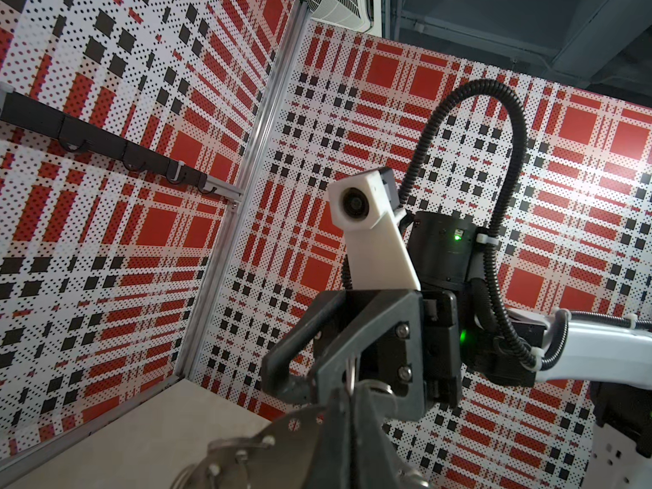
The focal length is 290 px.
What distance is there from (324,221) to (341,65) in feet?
1.254

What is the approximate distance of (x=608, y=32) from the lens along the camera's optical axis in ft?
6.245

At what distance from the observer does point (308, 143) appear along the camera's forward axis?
2.480 ft

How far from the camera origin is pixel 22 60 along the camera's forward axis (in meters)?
0.333

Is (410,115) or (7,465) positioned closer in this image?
(7,465)

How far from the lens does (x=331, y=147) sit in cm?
74.3

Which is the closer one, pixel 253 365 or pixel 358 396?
pixel 358 396

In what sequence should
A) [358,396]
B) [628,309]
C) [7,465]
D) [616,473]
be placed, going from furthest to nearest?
[628,309], [7,465], [616,473], [358,396]

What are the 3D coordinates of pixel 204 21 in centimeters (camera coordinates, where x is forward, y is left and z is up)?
(51.0, 20.6, 36.0)

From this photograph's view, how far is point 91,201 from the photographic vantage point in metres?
0.458

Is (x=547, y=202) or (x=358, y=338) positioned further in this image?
(x=547, y=202)

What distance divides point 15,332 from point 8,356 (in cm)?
3.5

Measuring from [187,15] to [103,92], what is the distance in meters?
0.185

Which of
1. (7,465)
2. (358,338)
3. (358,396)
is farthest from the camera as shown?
(7,465)

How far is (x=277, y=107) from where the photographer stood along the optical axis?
2.512 ft

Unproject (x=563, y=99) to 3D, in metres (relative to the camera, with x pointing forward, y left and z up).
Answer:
(0.622, -0.556, 0.318)

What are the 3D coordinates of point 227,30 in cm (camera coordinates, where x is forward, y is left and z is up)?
(56.4, 18.6, 38.3)

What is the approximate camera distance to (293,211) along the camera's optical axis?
2.500 ft

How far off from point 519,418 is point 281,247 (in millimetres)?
681

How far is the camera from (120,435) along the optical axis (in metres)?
0.543

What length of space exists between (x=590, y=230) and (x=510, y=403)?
41.4 centimetres

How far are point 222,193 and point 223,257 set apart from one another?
7.02 inches

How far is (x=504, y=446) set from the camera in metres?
0.636
